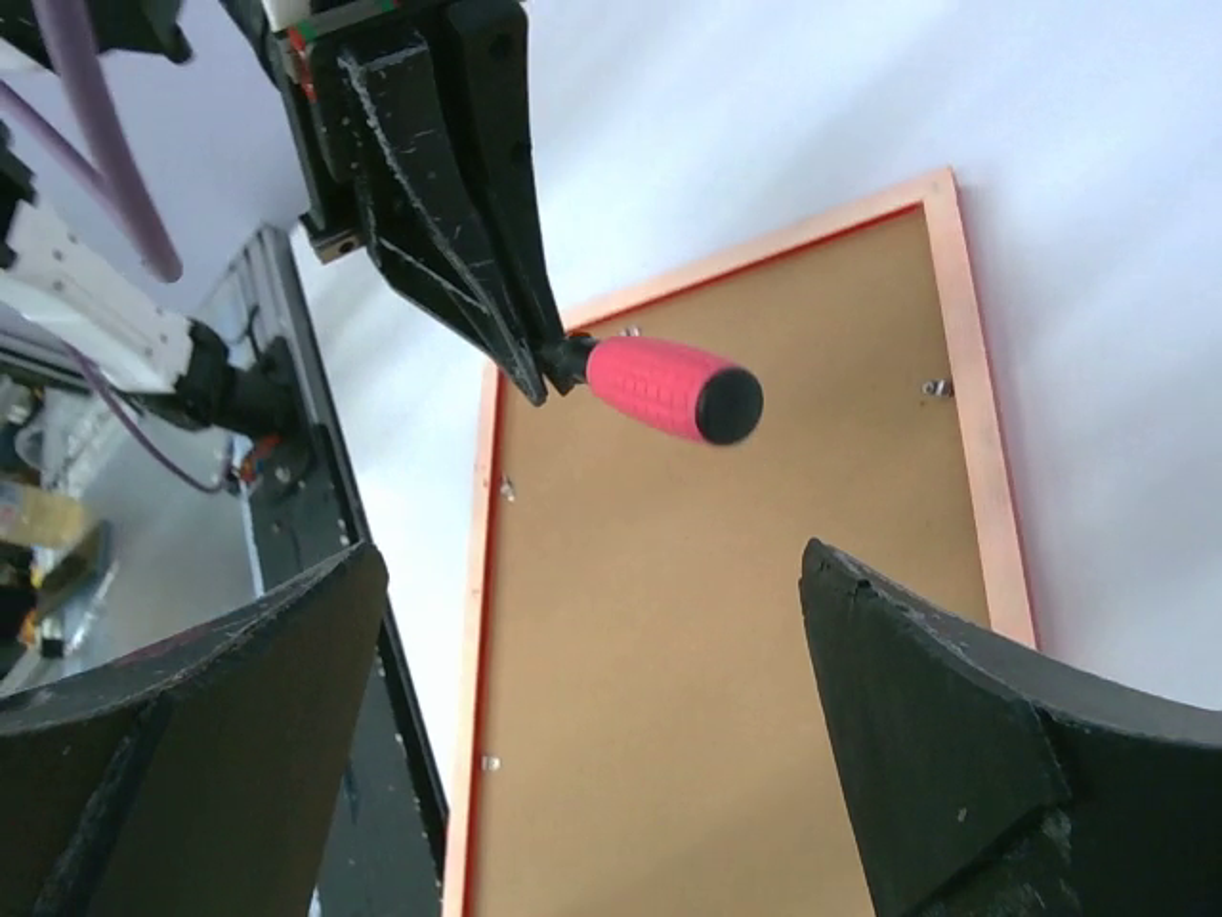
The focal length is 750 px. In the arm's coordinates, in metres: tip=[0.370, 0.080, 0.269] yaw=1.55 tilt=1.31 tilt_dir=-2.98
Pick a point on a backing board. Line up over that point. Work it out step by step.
Backing board: at (646, 772)
Spot straight below the gripper: (909, 676)
Error right in the picture ≈ -0.144 m
Error up in the picture ≈ -0.042 m
Picture right, in the arm's axes = (cos(yaw), sin(yaw)) = (cos(1.55), sin(1.55)) = (0.021, 1.000)
Picture up, in the arm's axes = (-sin(yaw), cos(yaw)) = (-1.000, 0.021)
Move = error right × picture right + error up × picture up = -0.144 × (0.021, 1.000) + (-0.042) × (-1.000, 0.021) = (0.039, -0.145) m
Target = tip + move = (0.370, 0.080) + (0.039, -0.145) = (0.409, -0.065) m
Length of the move = √(0.039² + (-0.145)²) = 0.150 m
Lined up to begin with (within 0.02 m)? 0.150 ≥ 0.02, so no
